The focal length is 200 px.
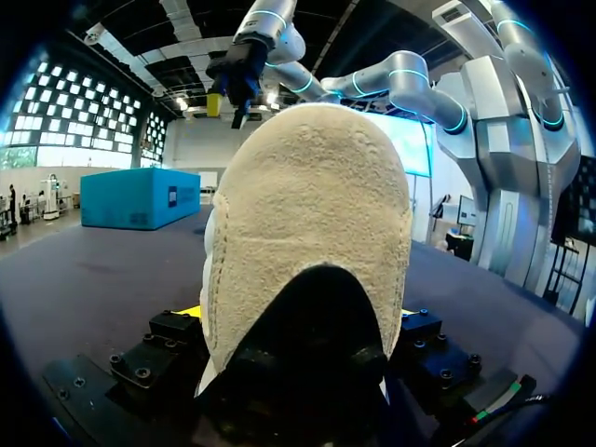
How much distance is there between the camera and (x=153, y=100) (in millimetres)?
4019

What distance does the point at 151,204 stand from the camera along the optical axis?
0.34 meters

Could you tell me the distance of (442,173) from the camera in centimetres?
242.7

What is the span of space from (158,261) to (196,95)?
6.57 m

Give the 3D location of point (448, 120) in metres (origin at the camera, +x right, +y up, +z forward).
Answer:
(0.484, 0.341, 0.411)

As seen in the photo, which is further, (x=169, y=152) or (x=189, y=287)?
(x=169, y=152)

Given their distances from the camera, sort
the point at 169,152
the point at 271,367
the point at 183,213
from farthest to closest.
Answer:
the point at 169,152 → the point at 183,213 → the point at 271,367

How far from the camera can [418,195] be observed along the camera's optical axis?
293.5 cm

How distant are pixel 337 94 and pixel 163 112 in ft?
23.66

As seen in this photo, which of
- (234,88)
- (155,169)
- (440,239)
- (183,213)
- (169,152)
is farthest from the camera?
(169,152)

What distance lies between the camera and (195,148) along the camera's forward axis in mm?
5668

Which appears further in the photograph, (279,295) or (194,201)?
(194,201)

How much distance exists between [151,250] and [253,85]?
35.7 centimetres

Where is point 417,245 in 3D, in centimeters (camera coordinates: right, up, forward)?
(29.0, -4.1, 40.4)

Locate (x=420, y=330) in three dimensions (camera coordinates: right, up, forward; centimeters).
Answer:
(5.1, -4.1, 6.0)

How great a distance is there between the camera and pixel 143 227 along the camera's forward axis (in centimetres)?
34.2

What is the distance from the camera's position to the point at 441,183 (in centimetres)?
246.6

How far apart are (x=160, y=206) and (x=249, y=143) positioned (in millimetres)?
445

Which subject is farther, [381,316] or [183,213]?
[183,213]

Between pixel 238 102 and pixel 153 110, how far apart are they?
701.6cm

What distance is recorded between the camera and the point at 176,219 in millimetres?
473

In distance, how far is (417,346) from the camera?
52mm

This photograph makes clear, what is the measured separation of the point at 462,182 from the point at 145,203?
3.34 m
